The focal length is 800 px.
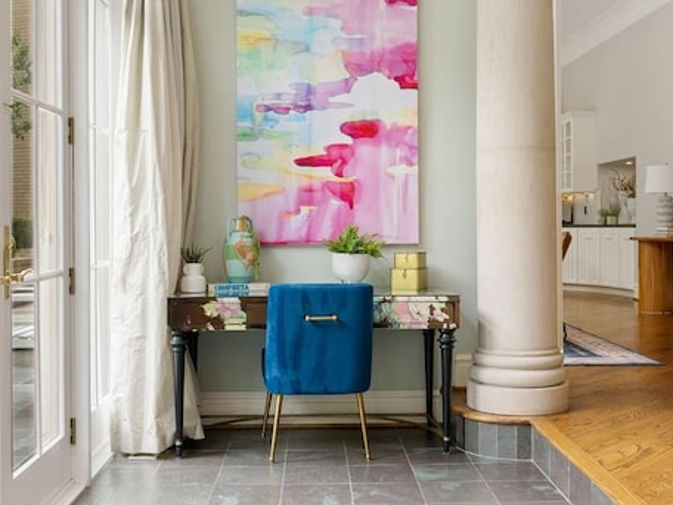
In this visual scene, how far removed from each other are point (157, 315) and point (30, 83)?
1.30 meters

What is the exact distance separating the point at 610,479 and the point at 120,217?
2.37 metres

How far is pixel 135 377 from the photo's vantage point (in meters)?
3.71

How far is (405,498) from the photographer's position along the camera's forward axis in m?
3.15

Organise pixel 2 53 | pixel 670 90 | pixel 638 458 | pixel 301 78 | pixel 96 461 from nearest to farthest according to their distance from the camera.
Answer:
pixel 2 53
pixel 638 458
pixel 96 461
pixel 301 78
pixel 670 90

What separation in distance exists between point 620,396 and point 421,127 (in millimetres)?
1752

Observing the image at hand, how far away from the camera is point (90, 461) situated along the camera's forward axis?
336 cm

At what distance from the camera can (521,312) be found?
375 cm

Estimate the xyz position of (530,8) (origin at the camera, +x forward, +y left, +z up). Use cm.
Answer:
(373, -92, 116)

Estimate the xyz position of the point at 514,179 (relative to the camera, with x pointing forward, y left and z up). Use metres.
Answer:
(3.74, -0.84, 0.34)

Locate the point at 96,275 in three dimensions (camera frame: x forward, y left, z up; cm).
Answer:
(371, 111, -11)

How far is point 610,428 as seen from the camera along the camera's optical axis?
3471 mm

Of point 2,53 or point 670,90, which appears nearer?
point 2,53

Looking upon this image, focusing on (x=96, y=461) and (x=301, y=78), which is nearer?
(x=96, y=461)

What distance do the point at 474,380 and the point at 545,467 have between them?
0.57 m

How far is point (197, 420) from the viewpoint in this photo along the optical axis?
395 cm

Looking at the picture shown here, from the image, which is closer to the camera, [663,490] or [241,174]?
[663,490]

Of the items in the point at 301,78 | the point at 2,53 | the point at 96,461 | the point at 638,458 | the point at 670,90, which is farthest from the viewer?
the point at 670,90

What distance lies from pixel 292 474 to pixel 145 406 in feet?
2.55

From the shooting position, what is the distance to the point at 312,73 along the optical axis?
4.24 meters

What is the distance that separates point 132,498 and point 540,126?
2432 millimetres

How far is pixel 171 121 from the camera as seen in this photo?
3.84 meters

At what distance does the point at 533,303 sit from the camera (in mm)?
3751
